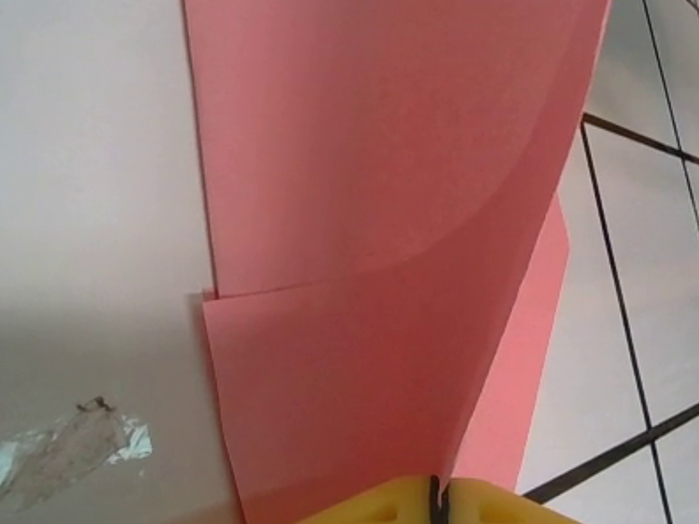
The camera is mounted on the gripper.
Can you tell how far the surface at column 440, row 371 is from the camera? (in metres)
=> 0.113
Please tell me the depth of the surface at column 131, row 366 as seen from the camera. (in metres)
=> 0.091
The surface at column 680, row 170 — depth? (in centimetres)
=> 27.7
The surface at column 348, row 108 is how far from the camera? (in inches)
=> 4.9
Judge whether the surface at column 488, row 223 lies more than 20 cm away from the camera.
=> no
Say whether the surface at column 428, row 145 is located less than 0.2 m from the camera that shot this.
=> yes
